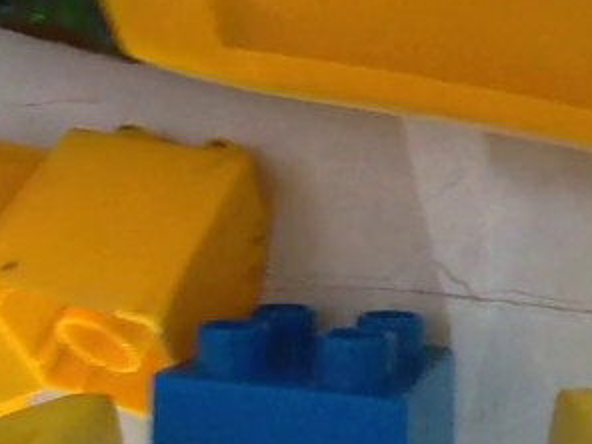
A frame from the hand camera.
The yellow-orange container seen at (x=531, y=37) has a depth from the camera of 7 centimeters.
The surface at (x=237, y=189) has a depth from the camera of 11 centimeters.
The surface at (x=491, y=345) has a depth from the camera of 11 centimeters.
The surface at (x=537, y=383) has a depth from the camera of 11 centimeters.
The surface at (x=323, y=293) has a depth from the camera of 12 centimeters.
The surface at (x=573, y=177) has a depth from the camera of 11 centimeters.
